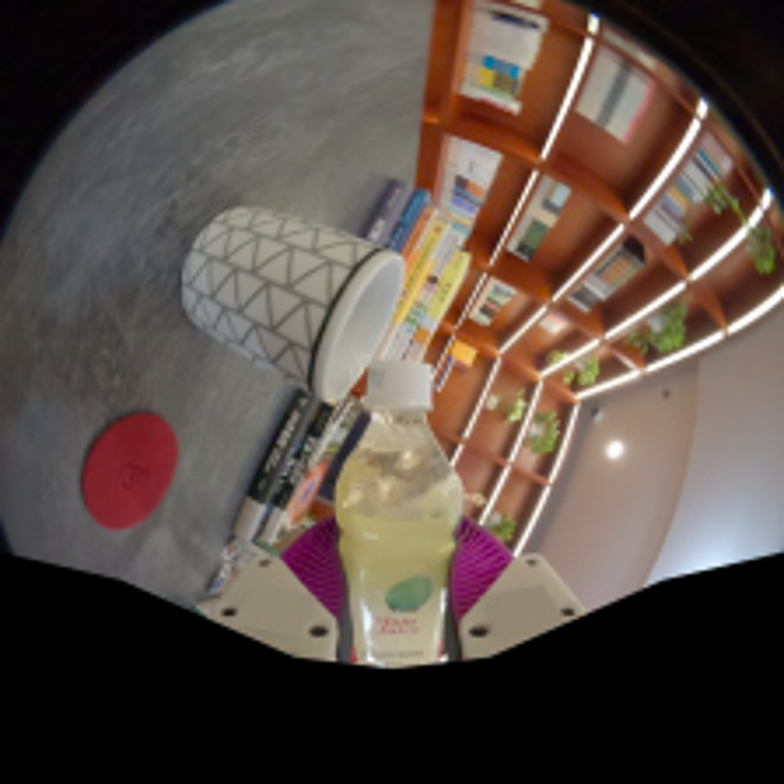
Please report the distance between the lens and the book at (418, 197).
That's 11.8 inches.

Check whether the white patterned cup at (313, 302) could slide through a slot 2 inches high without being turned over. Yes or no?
no

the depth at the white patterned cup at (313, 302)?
Maybe 4.1 inches.

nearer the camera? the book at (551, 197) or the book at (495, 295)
It's the book at (551, 197).

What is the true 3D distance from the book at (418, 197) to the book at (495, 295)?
Straight line: 74.6 inches.

